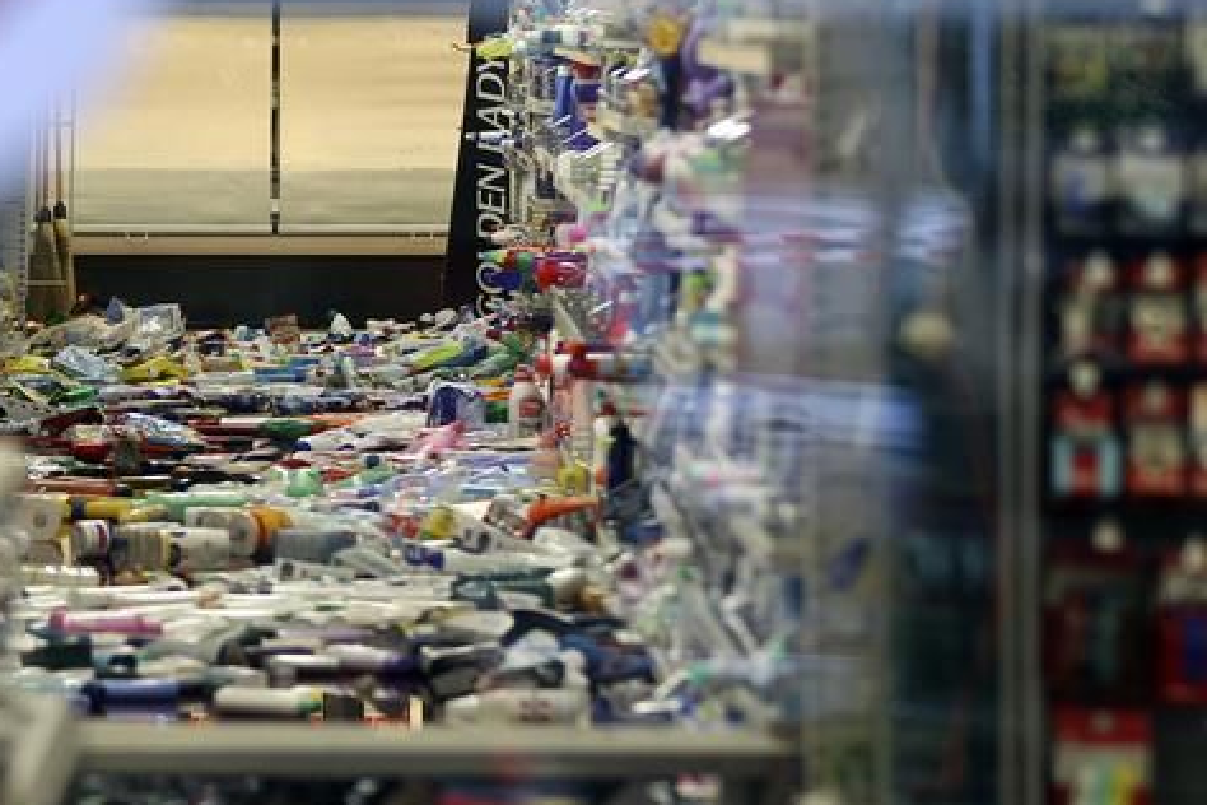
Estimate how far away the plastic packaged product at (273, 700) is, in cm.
983.6
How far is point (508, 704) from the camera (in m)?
9.88
